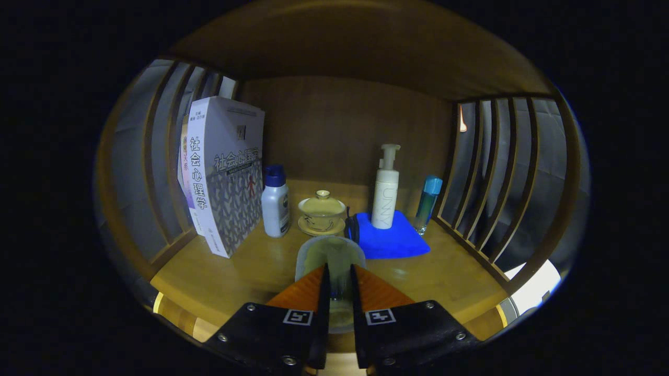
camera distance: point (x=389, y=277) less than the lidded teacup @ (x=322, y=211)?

yes

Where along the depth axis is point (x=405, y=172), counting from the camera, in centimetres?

about 37.3 centimetres

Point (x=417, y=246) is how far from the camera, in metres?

about 0.253 metres

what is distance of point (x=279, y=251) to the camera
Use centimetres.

about 24.3 centimetres

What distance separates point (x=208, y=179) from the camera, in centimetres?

about 15.5 centimetres

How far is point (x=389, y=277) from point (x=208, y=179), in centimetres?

about 27.5 centimetres

